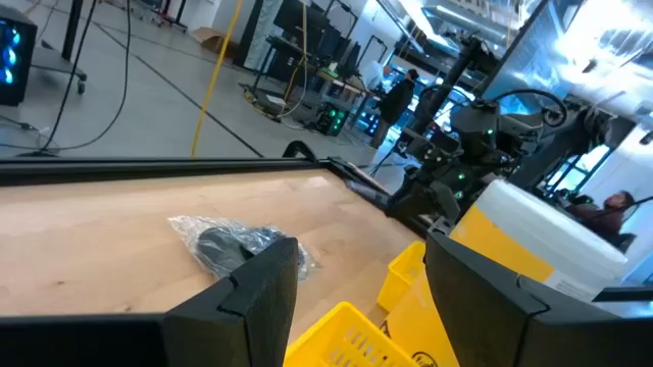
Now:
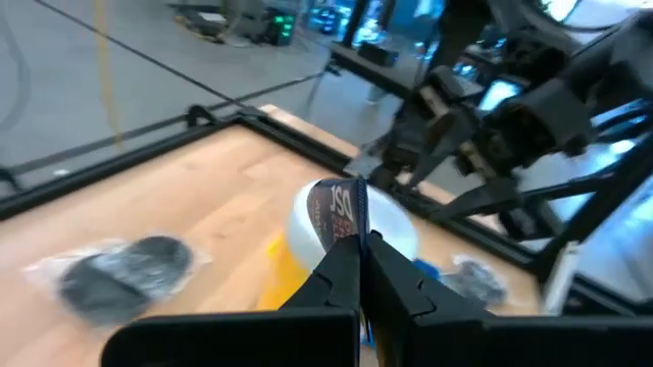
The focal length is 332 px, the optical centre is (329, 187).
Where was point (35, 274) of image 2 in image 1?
[179, 225]
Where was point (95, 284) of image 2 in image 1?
[230, 250]
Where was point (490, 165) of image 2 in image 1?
moved
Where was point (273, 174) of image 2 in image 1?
[362, 216]
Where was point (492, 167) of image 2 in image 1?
moved
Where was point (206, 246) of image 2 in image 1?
[315, 254]
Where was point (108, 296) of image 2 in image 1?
[240, 264]
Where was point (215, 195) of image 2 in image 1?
[316, 216]
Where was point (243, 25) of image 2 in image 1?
[300, 112]
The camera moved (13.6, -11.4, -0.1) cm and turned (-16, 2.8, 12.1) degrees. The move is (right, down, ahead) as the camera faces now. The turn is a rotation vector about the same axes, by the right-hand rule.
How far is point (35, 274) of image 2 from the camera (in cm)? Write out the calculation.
Same point in image 1: (179, 225)
Lens distortion: small
With the camera's turn undone = (179, 225) rotated by (16, -2.8, -12.1) degrees = (162, 165)
Shift in x = 162 - 35 = 127 px
Pixels from centre = 162 - 329 = -167 px
Depth = (focal length * move right - pixels from centre * move ahead) / shift = (332 * 13.6 - (-167) * (-0.1)) / 127 = (4515.2 - 16.7) / 127 = 4498.5 / 127 = 35.4 cm
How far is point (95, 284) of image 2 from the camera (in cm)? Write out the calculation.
Same point in image 1: (230, 250)
Lens distortion: small
With the camera's turn undone = (230, 250) rotated by (16, -2.8, -12.1) degrees = (220, 178)
Shift in x = 220 - 95 = 125 px
Pixels from centre = 220 - 329 = -109 px
Depth = (focal length * move right - pixels from centre * move ahead) / shift = (332 * 13.6 - (-109) * (-0.1)) / 125 = (4515.2 - 10.9) / 125 = 4504.3 / 125 = 36.0 cm
